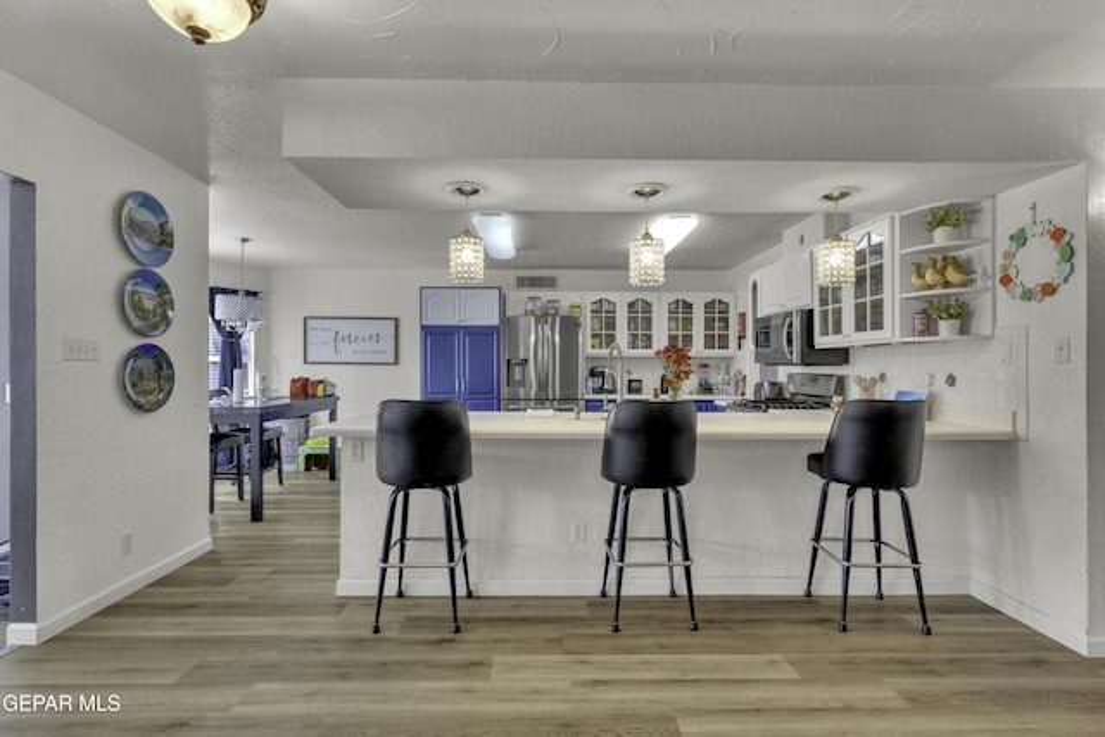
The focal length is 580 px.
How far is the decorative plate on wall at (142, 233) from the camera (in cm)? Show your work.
Edge pixels: (145, 191), (145, 267)
Actual size ≈ 39.2 cm
Size in pixels = 267 − 191 = 76 px
Distance = focal length × actual size ÷ size in pixels = 580 × 39.2 ÷ 76 = 299.2 cm
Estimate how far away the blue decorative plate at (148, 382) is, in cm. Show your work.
Edge pixels: (148, 343), (148, 413)
Actual size ≈ 36.6 cm
Size in pixels = 413 − 343 = 70 px
Distance = focal length × actual size ÷ size in pixels = 580 × 36.6 ÷ 70 = 303.3 cm
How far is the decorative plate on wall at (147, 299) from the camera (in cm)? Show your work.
Edge pixels: (147, 269), (147, 338)
Actual size ≈ 35.9 cm
Size in pixels = 338 − 269 = 69 px
Distance = focal length × actual size ÷ size in pixels = 580 × 35.9 ÷ 69 = 301.8 cm
